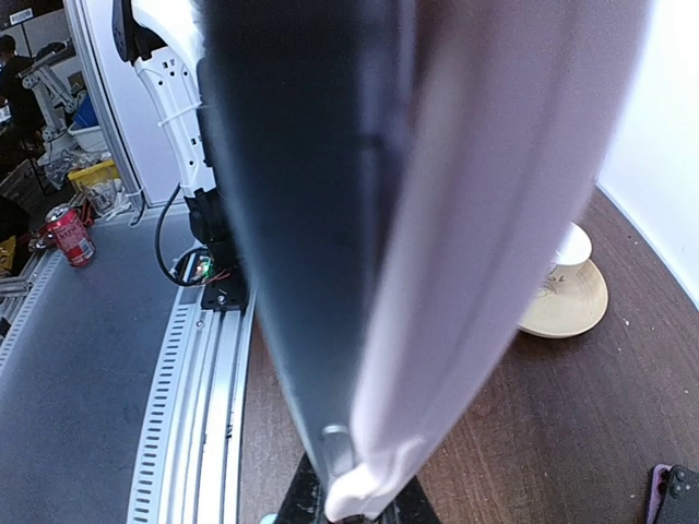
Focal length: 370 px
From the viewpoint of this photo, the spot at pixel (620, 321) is 17.0 in away.
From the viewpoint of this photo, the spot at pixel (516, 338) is 17.1 in away.
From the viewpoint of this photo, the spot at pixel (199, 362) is 16.9 in away.
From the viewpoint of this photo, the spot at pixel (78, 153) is 29.9 in away.
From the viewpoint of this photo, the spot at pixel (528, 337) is 17.1 in away.
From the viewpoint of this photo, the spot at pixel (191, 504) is 11.8 in away.
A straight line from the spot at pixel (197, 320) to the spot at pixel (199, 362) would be 2.9 in long.
